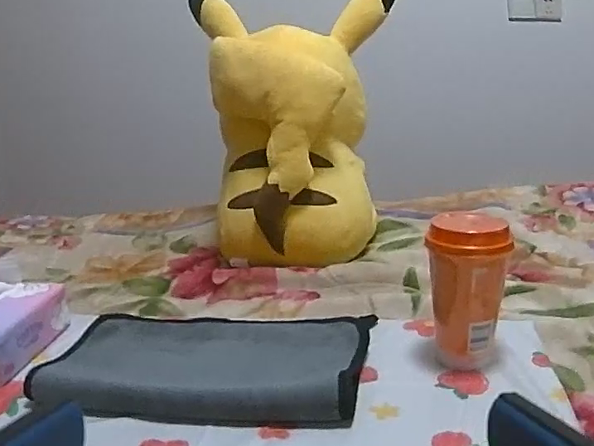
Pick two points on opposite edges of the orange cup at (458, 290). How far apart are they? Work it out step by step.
True size ≈ 6.6 cm
Edge pixels: (432, 293), (504, 286)
Size in pixels = √((504 - 432)² + (293 - 286)²) = 72 px
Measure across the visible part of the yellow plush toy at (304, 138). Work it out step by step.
True size ≈ 36.2 cm
Edge pixels: (296, 27), (315, 265)
Size in pixels = √((315 - 296)² + (265 - 27)²) = 239 px
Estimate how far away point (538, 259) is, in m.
0.86
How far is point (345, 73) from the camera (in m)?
0.91
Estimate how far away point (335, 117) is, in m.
0.91
